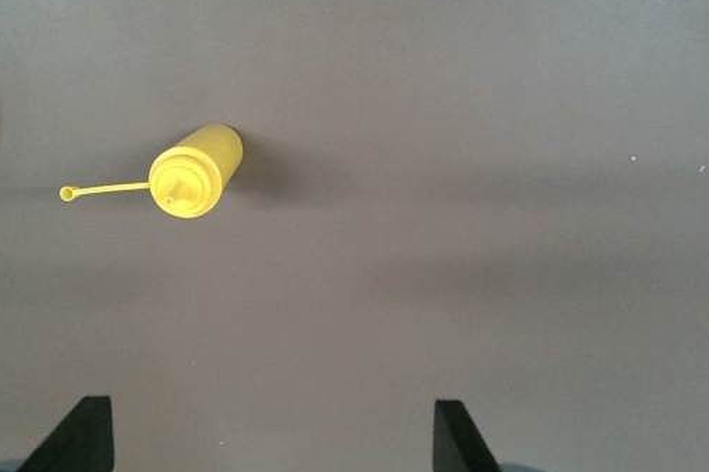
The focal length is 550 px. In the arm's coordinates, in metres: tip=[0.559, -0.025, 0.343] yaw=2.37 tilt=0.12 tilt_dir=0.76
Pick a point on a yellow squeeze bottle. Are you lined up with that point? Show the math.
Yellow squeeze bottle: pixel (189, 177)
Spot straight below the gripper: (299, 190)
Gap right in the image ≈ -0.067 m
Gap up in the image ≈ 0.038 m
Image right, in the arm's axes = (cos(yaw), sin(yaw)) = (cos(2.37), sin(2.37)) = (-0.717, 0.697)
Image up, in the arm's axes = (-sin(yaw), cos(yaw)) = (-0.697, -0.717)
Move = gap right × image right + gap up × image up = -0.067 × (-0.717, 0.697) + 0.038 × (-0.697, -0.717) = (0.022, -0.074) m
Goal = tip + move = (0.559, -0.025) + (0.022, -0.074) = (0.581, -0.099) m
Length of the move = √(0.022² + (-0.074)²) = 0.077 m
Lined up (within 0.02 m)? 0.077 ≥ 0.02, so no
